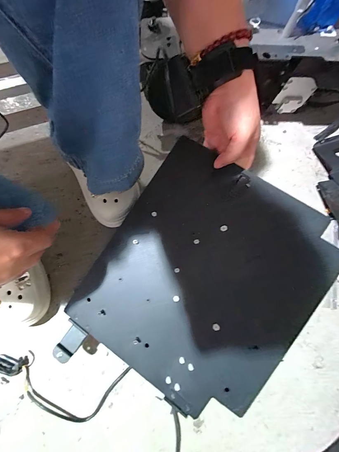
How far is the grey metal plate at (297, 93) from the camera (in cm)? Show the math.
Endpoints: (311, 77), (278, 113)
Physical span ≈ 10.9 cm
Span in the image = √((311 − 278)² + (113 − 77)²) = 49 px
Focal length ≈ 230 px
Depth = focal length × physical span ÷ span in the image = 230 × 10.9 ÷ 49 = 51.2 cm
